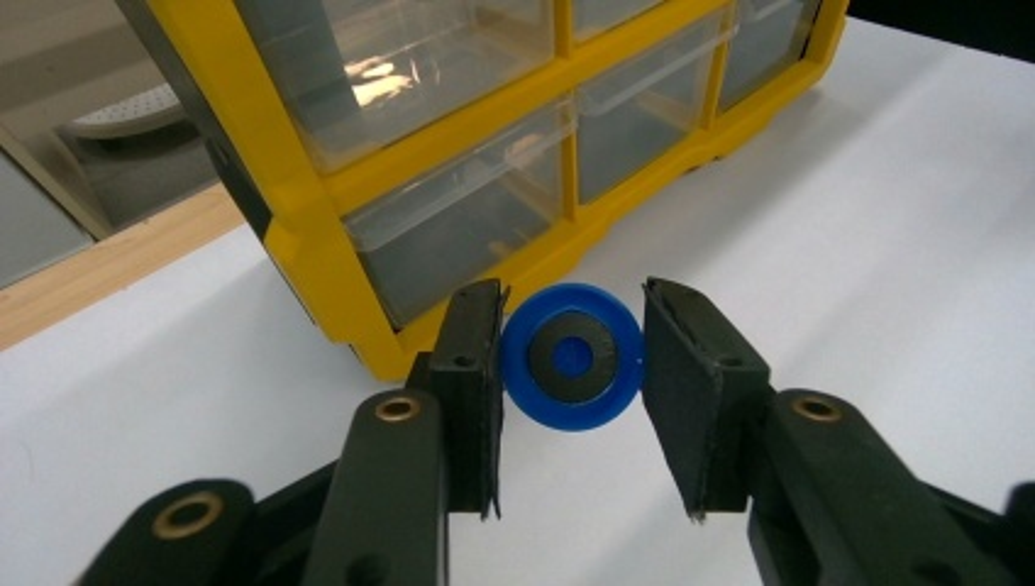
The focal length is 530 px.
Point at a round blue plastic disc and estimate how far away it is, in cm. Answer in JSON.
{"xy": [562, 299], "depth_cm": 9.7}
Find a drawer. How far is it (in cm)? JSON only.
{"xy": [433, 233], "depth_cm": 24.1}
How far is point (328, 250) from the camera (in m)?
0.189
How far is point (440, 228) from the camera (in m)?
0.242
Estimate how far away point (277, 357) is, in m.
0.289
